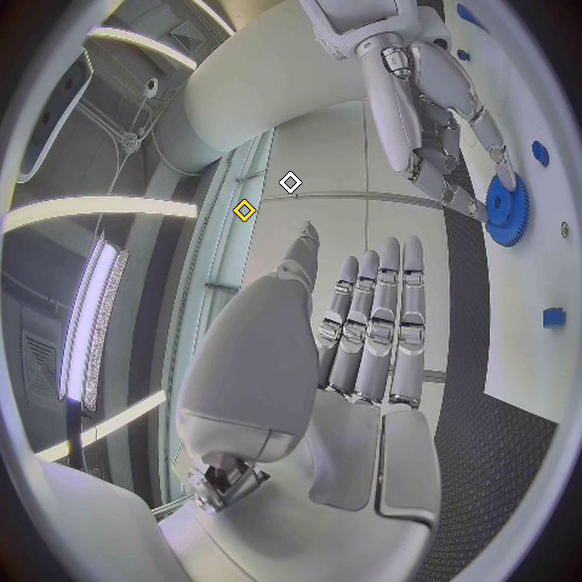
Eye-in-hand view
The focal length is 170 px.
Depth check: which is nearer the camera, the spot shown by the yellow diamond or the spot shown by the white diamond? The spot shown by the white diamond
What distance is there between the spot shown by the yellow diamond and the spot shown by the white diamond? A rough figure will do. 0.9 meters
